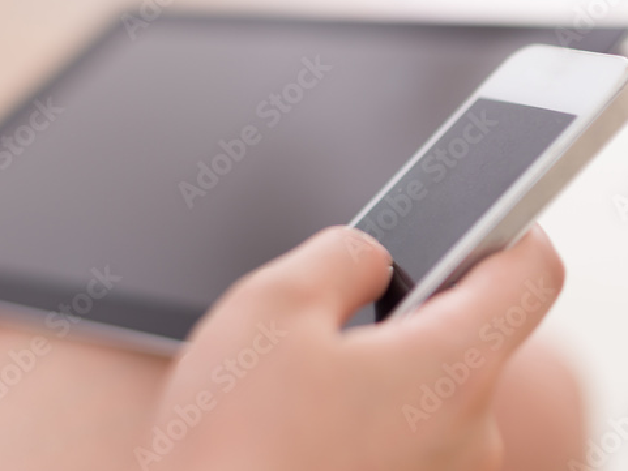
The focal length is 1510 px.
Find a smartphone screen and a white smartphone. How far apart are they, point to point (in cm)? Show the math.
Smartphone screen: at (456, 189), depth ≈ 34.8 cm
White smartphone: at (495, 167), depth ≈ 34.4 cm
Difference in the image plane ≈ 1.0 cm
Depth difference = 34.8 - 34.4 = 0.4 cm
Straight-line distance = sqrt(difference in the image plane^2 + depth difference^2) = sqrt(1.0^2 + 0.4^2) = 1.1 cm
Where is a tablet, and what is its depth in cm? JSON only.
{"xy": [182, 163], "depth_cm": 46.2}
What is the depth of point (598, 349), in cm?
53.2
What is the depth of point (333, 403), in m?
0.327
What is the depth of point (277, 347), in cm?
33.1
